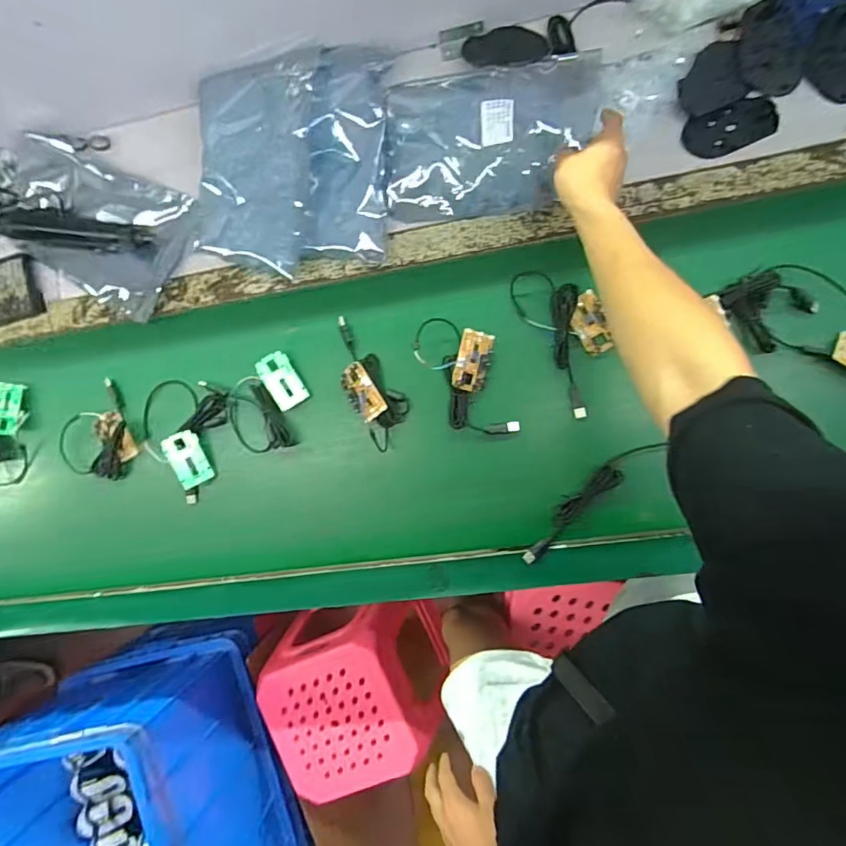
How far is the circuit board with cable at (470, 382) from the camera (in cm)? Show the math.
Endpoints: (447, 319), (481, 435)
Physical span ≈ 16.2 cm
Apparent span = √((481 - 447)² + (435 - 319)²) = 121 px
Focal length ≈ 500 px
Depth = focal length · physical span / apparent span = 500 · 16.2 / 121 = 66.9 cm
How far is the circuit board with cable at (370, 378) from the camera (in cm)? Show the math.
Endpoints: (338, 316), (400, 423)
Physical span ≈ 17.2 cm
Apparent span = √((400 - 338)² + (423 - 316)²) = 124 px
Depth = focal length · physical span / apparent span = 500 · 17.2 / 124 = 69.4 cm
